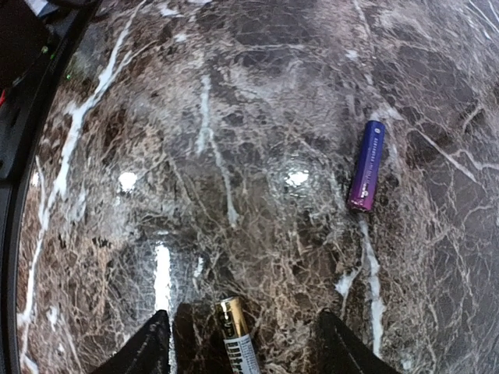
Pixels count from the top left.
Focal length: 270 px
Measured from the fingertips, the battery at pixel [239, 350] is 0.4 in away.
